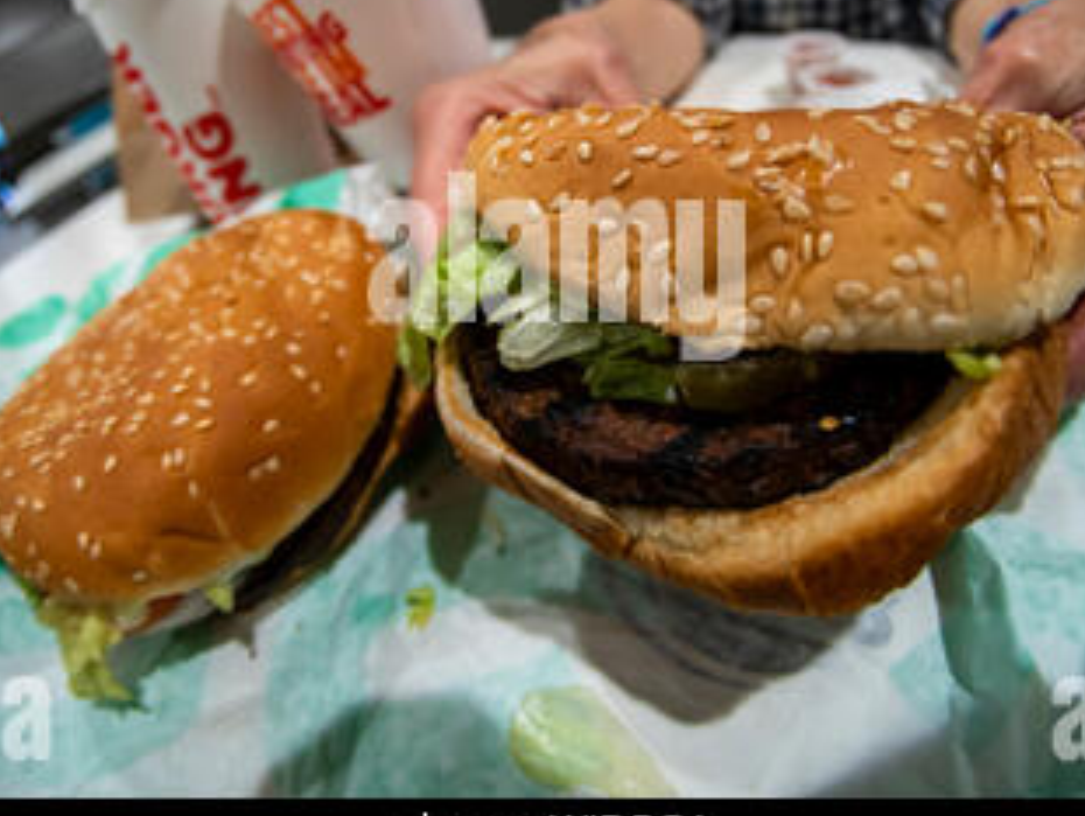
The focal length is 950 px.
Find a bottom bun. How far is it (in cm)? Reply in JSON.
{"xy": [817, 523], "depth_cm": 18.9}
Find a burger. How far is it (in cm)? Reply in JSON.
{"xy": [761, 334], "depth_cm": 18.7}
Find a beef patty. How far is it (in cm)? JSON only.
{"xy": [698, 436], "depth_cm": 20.1}
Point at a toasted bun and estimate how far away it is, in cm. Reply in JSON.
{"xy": [810, 215], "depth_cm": 18.2}
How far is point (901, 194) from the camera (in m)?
0.18
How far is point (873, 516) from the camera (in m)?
0.18
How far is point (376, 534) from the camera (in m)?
0.29
